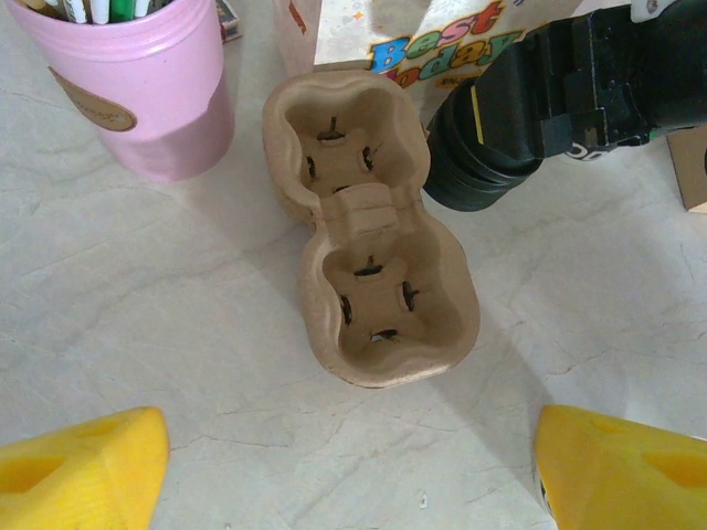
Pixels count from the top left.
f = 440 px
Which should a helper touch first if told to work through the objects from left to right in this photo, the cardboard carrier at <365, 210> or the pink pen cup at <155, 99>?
the pink pen cup

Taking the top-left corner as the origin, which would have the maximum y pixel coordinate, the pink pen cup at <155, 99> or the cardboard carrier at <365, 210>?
the cardboard carrier

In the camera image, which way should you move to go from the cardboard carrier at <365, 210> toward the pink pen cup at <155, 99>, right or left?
left

